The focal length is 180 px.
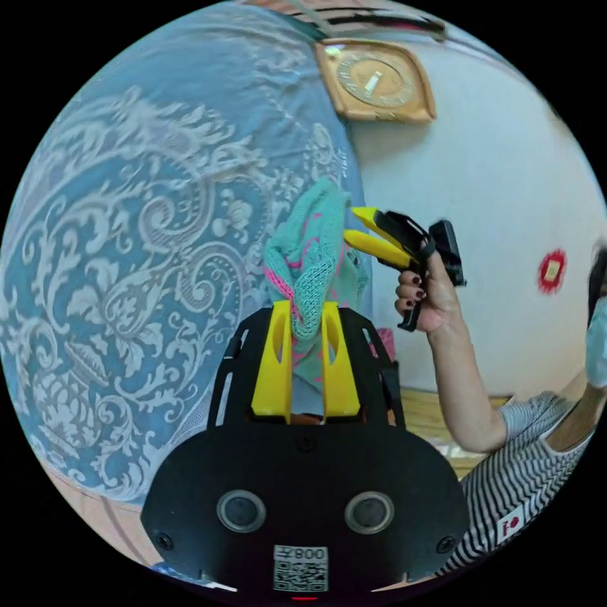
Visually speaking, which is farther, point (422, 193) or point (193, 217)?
point (422, 193)

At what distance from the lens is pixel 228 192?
0.185 m

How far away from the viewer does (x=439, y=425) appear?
1.442m

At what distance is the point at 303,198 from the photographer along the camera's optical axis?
1.004 ft

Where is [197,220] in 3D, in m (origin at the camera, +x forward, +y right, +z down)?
(0.161, -0.119, -0.098)

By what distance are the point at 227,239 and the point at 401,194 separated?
2.882 feet

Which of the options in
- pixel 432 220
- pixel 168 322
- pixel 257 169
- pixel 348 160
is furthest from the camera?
pixel 432 220

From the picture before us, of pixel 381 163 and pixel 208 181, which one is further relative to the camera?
pixel 381 163

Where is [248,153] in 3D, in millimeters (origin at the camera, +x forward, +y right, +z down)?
(190, -82, -226)

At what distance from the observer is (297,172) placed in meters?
0.298

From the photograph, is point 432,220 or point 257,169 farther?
point 432,220

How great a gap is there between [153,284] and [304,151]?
1.295 feet

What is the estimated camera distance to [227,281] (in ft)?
0.701

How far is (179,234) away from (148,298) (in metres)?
0.072

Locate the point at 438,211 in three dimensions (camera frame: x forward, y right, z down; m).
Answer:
(0.649, 0.660, -0.481)

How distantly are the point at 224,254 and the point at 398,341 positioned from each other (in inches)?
61.49

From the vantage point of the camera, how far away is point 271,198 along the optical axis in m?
0.256

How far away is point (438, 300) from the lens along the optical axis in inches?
8.49

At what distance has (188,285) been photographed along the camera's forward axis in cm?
16.8

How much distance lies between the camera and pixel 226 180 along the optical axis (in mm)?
177

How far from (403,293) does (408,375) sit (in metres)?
2.011

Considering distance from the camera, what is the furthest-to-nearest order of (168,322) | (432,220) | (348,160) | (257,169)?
1. (432,220)
2. (348,160)
3. (257,169)
4. (168,322)

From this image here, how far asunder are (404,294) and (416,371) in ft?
6.248
